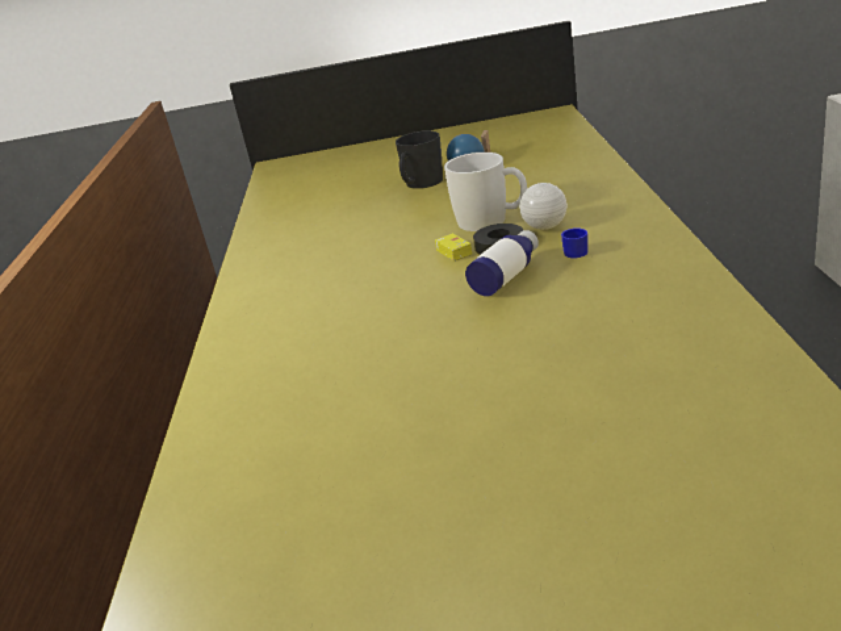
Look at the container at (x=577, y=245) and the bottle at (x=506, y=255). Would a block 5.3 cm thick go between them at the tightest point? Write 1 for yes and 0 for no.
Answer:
0
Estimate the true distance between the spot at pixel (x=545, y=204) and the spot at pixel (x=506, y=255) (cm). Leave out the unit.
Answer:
15.0
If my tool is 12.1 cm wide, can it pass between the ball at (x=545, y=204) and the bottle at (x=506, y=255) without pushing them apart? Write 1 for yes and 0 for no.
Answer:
0
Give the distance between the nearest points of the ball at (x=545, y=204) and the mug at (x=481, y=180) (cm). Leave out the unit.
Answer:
0.9
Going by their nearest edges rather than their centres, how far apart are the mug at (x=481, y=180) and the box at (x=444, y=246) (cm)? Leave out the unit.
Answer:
4.2
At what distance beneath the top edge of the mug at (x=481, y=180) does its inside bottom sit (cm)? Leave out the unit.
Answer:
8.8
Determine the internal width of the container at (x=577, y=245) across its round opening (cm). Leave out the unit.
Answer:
3.0
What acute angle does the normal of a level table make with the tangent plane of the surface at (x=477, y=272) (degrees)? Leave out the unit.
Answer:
0
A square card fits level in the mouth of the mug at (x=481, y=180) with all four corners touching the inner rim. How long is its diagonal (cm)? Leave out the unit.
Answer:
8.0
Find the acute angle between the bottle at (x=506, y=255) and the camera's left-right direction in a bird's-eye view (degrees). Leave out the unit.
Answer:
53
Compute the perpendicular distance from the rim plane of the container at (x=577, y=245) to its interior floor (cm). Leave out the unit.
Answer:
2.6
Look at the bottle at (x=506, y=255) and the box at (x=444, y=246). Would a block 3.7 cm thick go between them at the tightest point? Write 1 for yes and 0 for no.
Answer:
1
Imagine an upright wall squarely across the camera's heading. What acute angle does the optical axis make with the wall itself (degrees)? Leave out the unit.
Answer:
61
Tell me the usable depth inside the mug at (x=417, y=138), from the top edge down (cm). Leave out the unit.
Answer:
7.2
